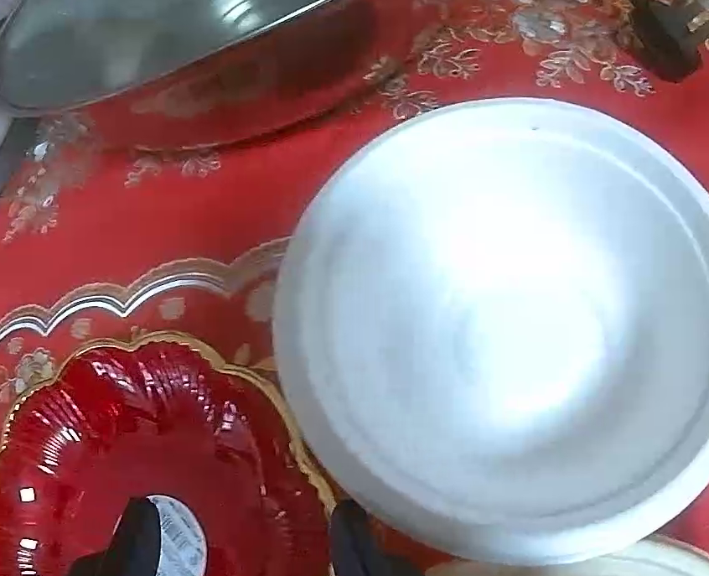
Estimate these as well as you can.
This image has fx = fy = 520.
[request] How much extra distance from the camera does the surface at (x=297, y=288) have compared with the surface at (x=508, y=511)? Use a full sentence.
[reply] Seen from the camera, the surface at (x=297, y=288) lies further off than the surface at (x=508, y=511) by about 0.032 metres.
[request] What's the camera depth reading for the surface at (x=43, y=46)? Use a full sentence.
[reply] From the lens, the surface at (x=43, y=46) is about 0.231 metres away.
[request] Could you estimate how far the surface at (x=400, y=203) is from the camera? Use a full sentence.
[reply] The surface at (x=400, y=203) lies at roughly 0.155 metres from the camera.
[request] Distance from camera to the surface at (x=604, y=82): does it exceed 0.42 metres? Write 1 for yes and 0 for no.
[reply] 0
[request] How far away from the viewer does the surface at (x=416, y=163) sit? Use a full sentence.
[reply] The estimated depth of the surface at (x=416, y=163) from the camera is 0.155 metres.
